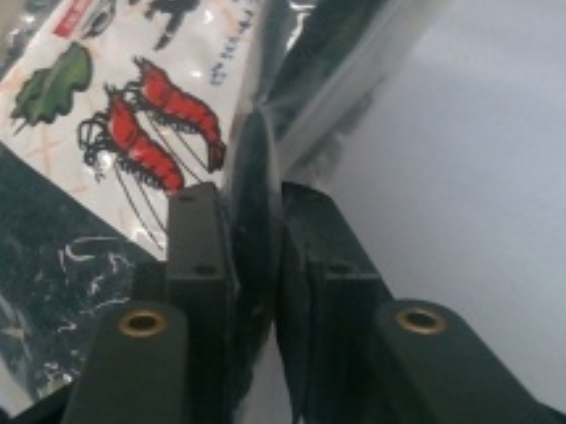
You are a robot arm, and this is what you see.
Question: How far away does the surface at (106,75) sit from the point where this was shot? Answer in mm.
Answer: From where the picture was taken, the surface at (106,75) is about 132 mm away.

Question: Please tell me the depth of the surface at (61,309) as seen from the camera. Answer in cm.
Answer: The surface at (61,309) has a depth from the camera of 10.3 cm.

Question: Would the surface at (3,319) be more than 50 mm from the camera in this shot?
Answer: Yes.

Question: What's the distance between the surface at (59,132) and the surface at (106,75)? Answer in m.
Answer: The real-world distance between the surface at (59,132) and the surface at (106,75) is approximately 0.018 m.

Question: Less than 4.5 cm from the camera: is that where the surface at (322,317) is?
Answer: No.

